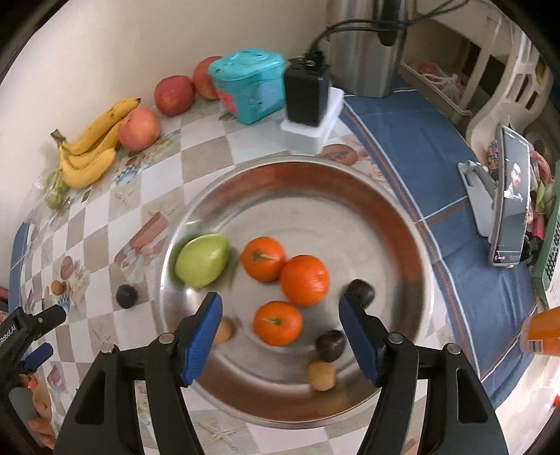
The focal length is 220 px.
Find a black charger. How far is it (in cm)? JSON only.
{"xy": [306, 78], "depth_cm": 15.2}
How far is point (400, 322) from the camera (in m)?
0.15
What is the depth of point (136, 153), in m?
0.28
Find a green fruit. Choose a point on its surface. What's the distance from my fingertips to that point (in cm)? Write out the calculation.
Where the fingertips would meet: at (281, 299), depth: about 12.9 cm
Green fruit: at (201, 261), depth: about 16.9 cm
Forward = object depth - fingertip depth = 16.9 - 12.9 = 4.0 cm
Right of the fingertips: about -6.5 cm
Down from the fingertips: about -1.9 cm
Straight-line distance = sqrt(forward^2 + right^2 + down^2) = sqrt(4.0^2 + (-6.5)^2 + (-1.9)^2) = 7.9 cm
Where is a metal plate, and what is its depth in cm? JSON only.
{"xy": [321, 209], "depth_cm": 20.6}
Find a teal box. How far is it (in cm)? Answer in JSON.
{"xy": [247, 78], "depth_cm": 18.9}
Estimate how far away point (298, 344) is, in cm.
17.0
